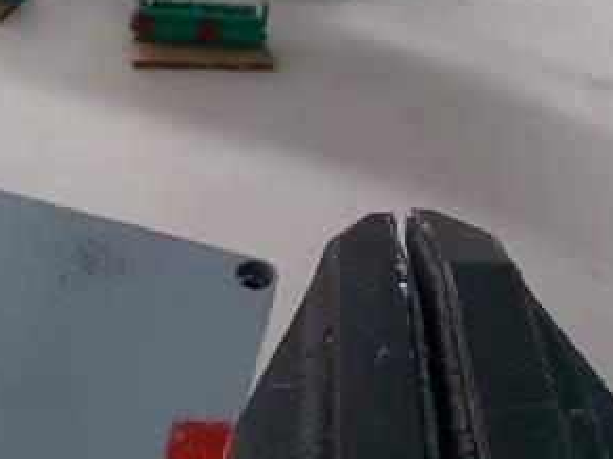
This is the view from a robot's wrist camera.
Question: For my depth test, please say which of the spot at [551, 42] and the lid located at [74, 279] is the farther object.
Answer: I'd go with the spot at [551, 42].

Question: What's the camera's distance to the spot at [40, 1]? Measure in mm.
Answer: I'd estimate 301 mm.

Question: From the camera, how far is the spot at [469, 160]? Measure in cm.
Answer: Its depth is about 28.7 cm.

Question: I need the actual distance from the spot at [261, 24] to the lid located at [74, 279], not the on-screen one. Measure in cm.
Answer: roughly 16.1 cm

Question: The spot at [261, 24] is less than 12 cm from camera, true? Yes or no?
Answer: no

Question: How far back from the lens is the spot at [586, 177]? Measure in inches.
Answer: 11.6 in.

